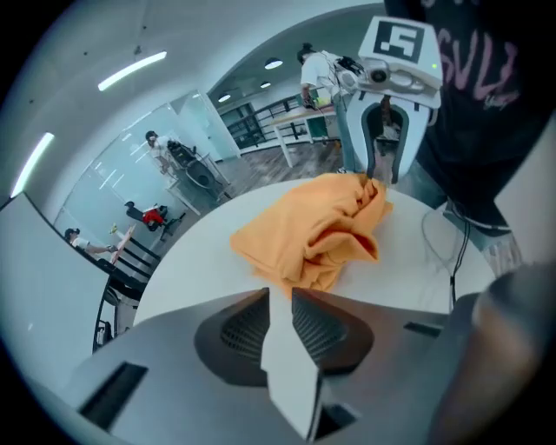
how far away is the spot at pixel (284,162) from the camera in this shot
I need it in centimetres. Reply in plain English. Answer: The spot at pixel (284,162) is at a depth of 217.1cm.
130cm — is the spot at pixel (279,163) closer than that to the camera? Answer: No.
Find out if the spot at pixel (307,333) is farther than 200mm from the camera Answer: No.
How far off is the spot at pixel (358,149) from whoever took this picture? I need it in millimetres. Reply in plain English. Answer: The camera is separated from the spot at pixel (358,149) by 137mm.
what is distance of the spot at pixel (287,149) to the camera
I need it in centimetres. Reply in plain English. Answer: The estimated depth of the spot at pixel (287,149) from the camera is 177.7cm.
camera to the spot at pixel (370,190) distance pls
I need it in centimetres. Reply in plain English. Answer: Seen from the camera, the spot at pixel (370,190) lies at a depth of 16.1cm.
